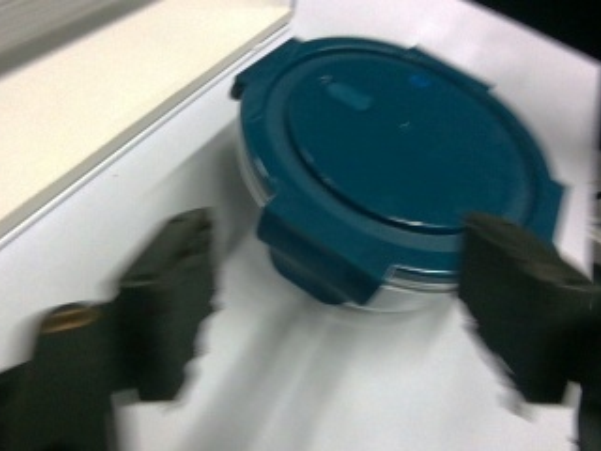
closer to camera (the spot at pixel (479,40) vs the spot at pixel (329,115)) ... the spot at pixel (329,115)
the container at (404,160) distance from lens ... 6.7 inches
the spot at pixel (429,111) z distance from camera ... 7.6 inches
